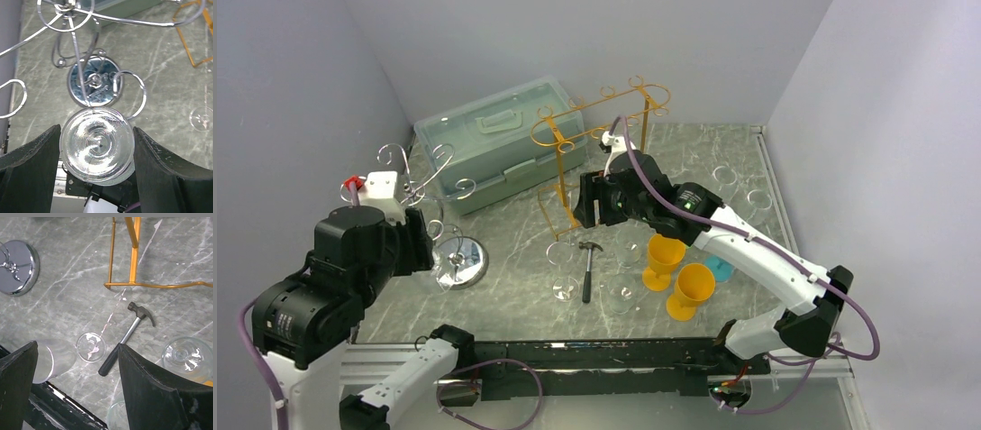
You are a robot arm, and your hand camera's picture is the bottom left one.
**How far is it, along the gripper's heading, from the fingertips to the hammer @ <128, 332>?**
0.157 m.

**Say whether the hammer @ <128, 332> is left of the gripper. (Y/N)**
N.

